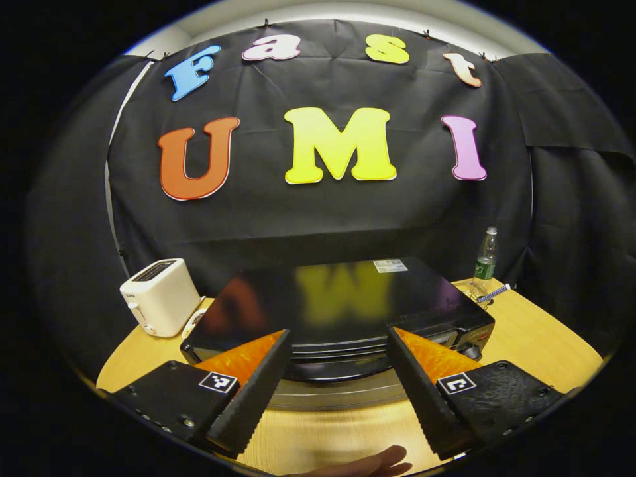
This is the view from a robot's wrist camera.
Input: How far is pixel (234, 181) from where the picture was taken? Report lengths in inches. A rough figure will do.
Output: 23 inches
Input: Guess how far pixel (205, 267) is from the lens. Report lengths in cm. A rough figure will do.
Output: 63 centimeters
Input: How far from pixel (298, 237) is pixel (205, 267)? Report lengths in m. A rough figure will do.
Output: 0.34 meters
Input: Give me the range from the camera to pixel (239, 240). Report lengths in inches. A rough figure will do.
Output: 24 inches
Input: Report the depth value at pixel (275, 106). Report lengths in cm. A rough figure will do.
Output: 53 centimeters
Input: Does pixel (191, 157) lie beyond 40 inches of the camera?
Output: no
